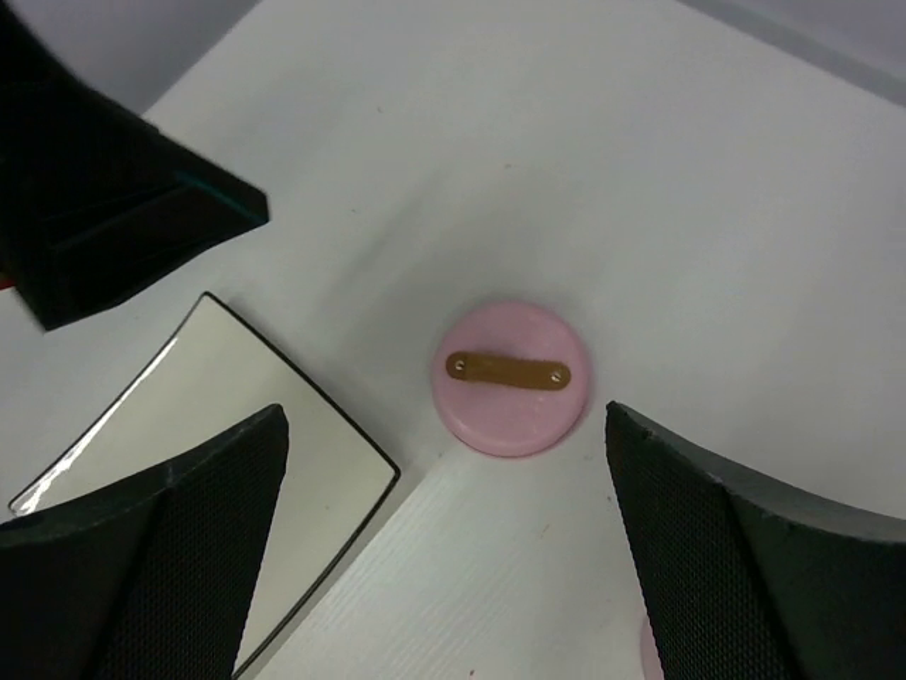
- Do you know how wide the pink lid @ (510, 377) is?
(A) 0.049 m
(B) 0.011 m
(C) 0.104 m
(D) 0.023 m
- C
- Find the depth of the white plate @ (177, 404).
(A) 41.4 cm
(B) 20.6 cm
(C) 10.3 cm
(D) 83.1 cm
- A
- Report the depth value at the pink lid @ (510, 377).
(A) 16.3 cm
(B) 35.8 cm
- B
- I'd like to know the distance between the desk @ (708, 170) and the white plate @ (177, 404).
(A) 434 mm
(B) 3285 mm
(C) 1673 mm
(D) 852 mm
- A
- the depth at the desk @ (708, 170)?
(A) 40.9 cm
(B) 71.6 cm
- A
